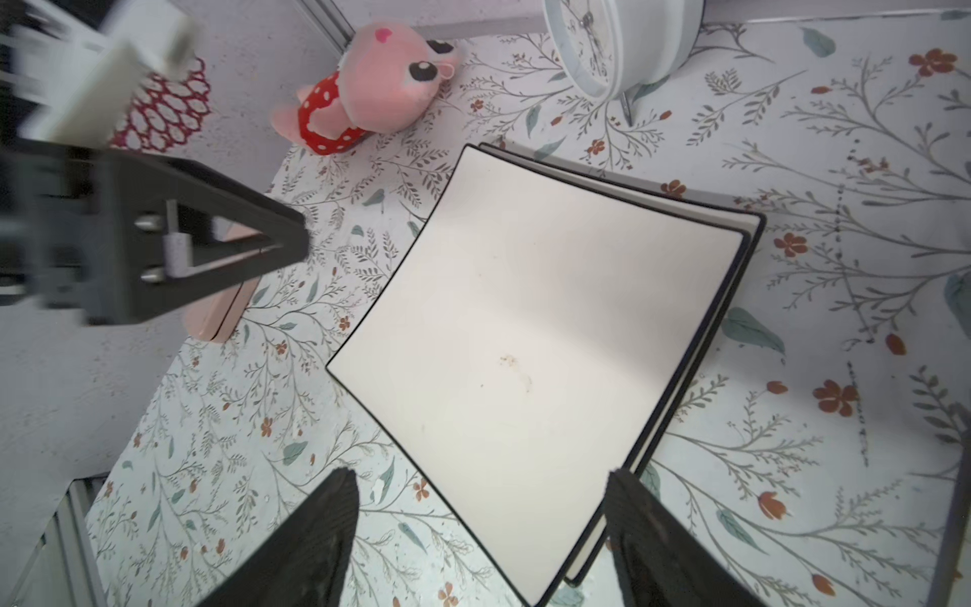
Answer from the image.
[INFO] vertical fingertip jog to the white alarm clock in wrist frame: Up 12.3 centimetres.
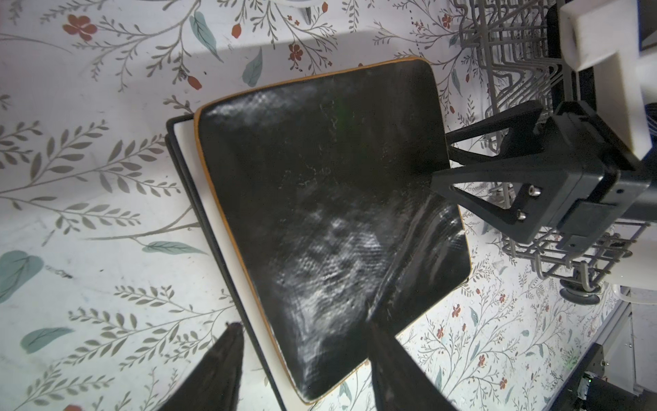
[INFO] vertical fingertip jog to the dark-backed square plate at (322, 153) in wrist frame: Up 4.4 centimetres.
